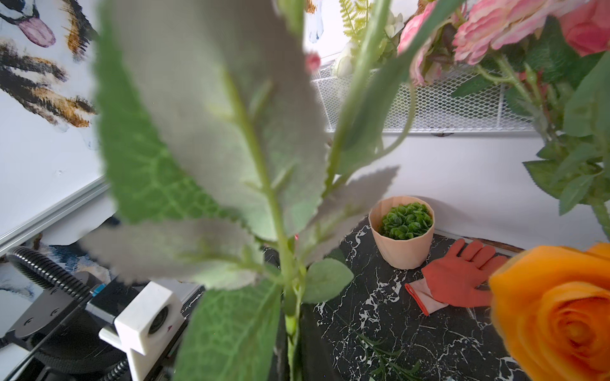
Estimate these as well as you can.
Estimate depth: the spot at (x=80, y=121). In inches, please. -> 20.6 in.
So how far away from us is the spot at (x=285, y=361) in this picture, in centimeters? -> 6.3 cm.
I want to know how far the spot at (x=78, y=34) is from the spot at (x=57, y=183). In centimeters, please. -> 33.5 cm.
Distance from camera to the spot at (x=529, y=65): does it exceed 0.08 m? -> Yes.
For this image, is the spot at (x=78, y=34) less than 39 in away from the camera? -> Yes.
